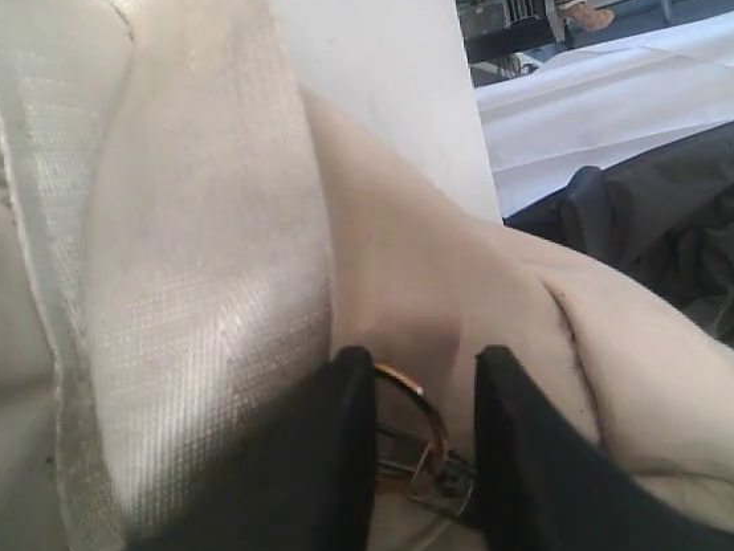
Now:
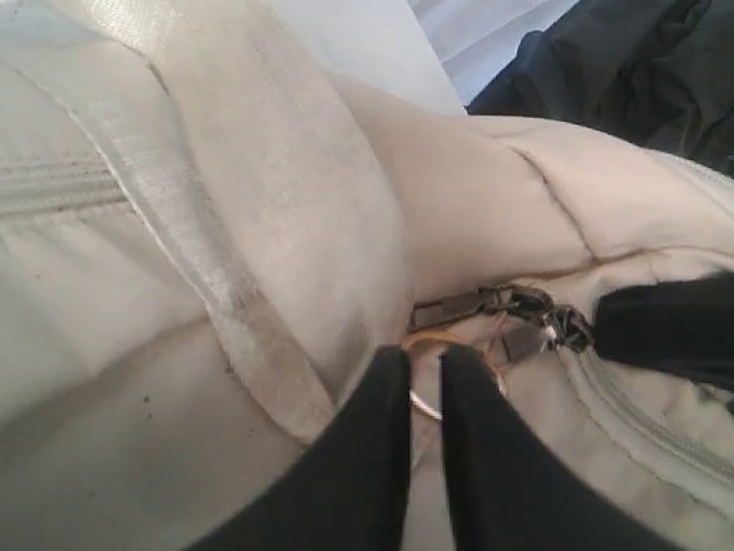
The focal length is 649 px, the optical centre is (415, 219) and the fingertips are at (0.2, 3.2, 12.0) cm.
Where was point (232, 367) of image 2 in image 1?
[53, 457]
